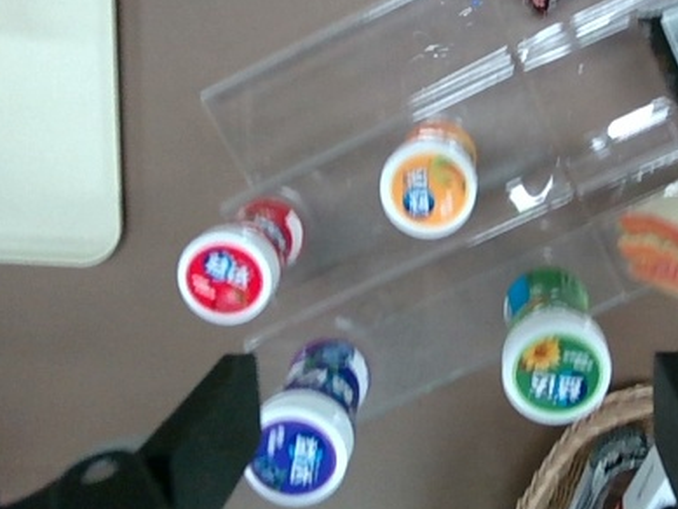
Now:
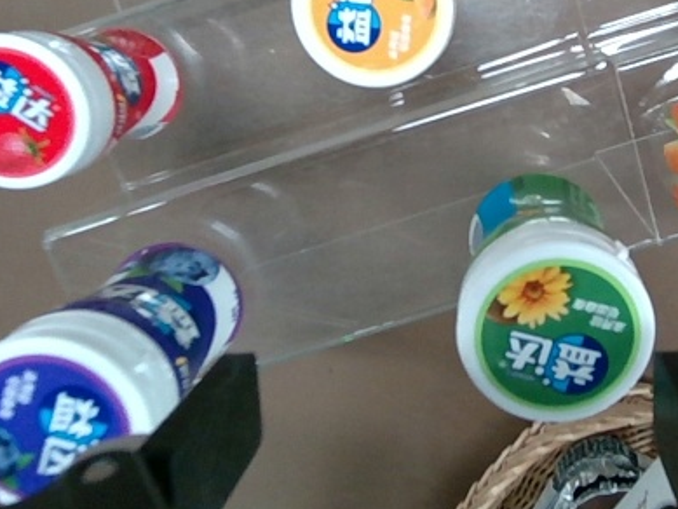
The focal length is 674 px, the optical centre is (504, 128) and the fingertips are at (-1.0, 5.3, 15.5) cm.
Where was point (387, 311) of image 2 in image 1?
[458, 365]
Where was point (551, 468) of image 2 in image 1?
[587, 453]
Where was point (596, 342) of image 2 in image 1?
[579, 373]
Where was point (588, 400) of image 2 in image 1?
[580, 406]
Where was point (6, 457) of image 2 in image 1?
[272, 473]
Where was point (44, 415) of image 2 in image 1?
[290, 449]
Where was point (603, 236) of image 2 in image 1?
[578, 312]
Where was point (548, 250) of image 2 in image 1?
[546, 327]
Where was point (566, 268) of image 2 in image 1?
[557, 336]
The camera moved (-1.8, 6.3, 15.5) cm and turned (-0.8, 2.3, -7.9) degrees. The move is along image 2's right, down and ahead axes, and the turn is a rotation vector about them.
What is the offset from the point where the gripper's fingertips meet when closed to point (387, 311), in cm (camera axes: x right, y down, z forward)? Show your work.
Match in image 1: (458, 365)
Lens distortion: small
Corrected for the turn = (458, 365) rotated by (0.8, -2.3, 7.9) degrees = (400, 345)
Parallax in y = 345 − 311 = 34 px
Pixels from centre = 345 − 128 = 217 px
Depth = (focal length × move down − pixels from centre × move ahead) ÷ parallax = (674 × 6.3 − 217 × 15.5) ÷ 34 = (4246.2 − 3363.5) ÷ 34 = 882.7 ÷ 34 = 26.0 cm
Right of the camera = (x − centre x) × depth ÷ focal length = (387 − 504) × 26.0 ÷ 674 = -4.5 cm
Down from the camera = (y − centre y) × depth ÷ focal length = (311 − 128) × 26.0 ÷ 674 = 7.1 cm
From the fingertips = (right, down, depth) − fingertips = (-4.5, 7.1, 26.0) − (-1.0, 5.3, 15.5) = (-3.5, 1.8, 10.5) cm
If I closed now, would that point be between the fingertips? no
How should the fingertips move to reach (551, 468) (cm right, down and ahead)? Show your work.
Match in image 1: (587, 453)
Lens distortion: small
Corrected for the turn = (587, 453) rotated by (0.8, -2.3, 7.9) degrees = (515, 447)
Parallax in x = 515 − 551 = -36 px
Pixels from centre = 515 − 504 = 11 px
Depth = (focal length × move right − pixels from centre × move ahead) ÷ parallax = (674 × (-1.8) − 11 × 15.5) ÷ (-36) = (-1213.2 − 170.5) ÷ (-36) = -1383.7 ÷ (-36) = 38.4 cm
Right of the camera ≈ 2.7 cm
Down from the camera ≈ 19.6 cm
From the fingertips = (right, down, depth) − fingertips = (2.7, 19.6, 38.4) − (-1.0, 5.3, 15.5) = (3.7, 14.3, 22.9) cm
If I closed now, would that point be between the fingertips? no
